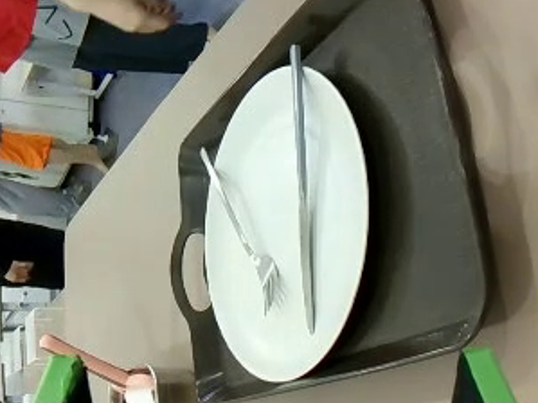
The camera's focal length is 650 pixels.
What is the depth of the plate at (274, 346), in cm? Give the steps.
Actual size ≈ 25.2 cm
Opposite edges: (286, 67), (286, 380)
Size in pixels = 380 − 67 = 313 px
Depth = focal length × actual size / size in pixels = 650 × 25.2 / 313 = 52.3 cm
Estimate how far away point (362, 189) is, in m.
0.44
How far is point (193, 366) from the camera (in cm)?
71.2
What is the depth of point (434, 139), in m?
0.41
